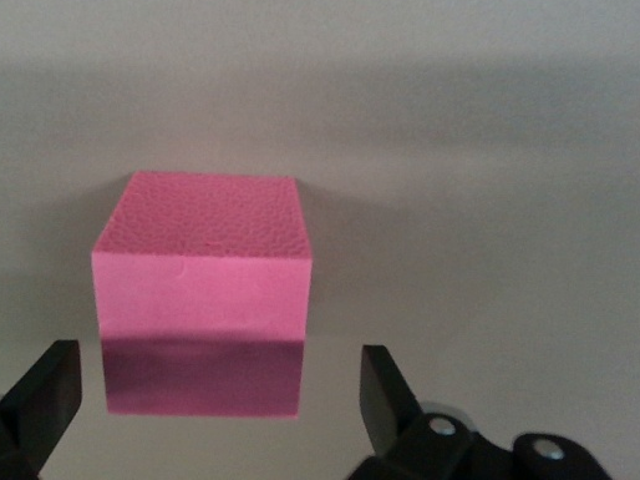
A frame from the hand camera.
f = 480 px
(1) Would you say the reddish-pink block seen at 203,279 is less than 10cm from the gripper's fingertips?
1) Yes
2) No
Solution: 1) Yes
